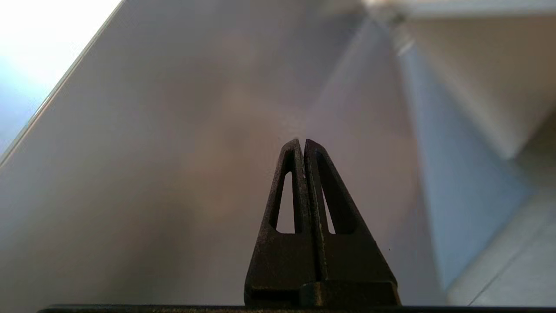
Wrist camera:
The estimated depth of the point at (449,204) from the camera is 75 centimeters.
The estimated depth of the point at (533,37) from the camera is 68 centimeters.
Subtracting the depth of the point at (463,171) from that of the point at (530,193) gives 16 centimeters.
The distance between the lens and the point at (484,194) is 79 centimeters.
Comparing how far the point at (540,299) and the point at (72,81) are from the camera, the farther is the point at (540,299).
